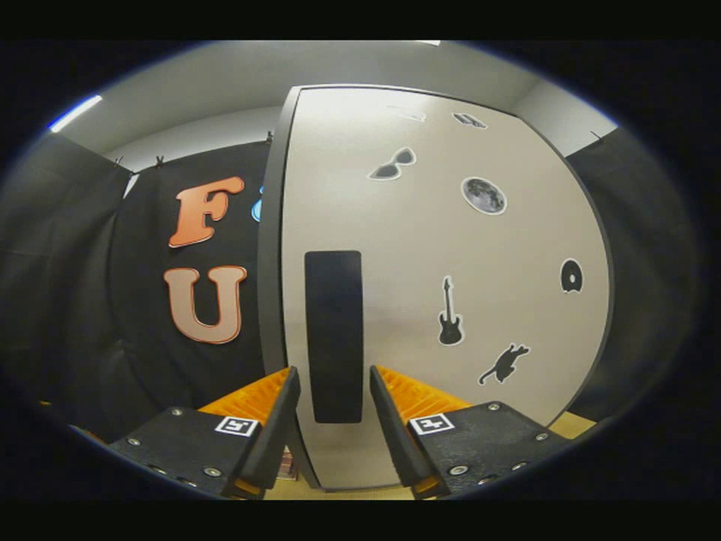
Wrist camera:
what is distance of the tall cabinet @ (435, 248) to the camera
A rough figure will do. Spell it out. eighteen centimetres
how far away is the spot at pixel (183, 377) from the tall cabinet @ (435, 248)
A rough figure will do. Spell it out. one hundred two centimetres
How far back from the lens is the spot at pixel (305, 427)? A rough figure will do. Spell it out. fourteen centimetres
